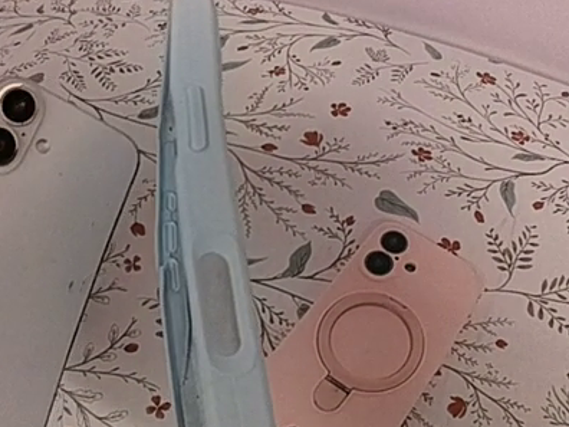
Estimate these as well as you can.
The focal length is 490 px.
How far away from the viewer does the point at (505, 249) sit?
Around 11.6 inches

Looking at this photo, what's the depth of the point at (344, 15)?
Around 19.2 inches

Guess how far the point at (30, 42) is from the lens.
Around 18.0 inches

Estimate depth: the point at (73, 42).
Around 17.7 inches

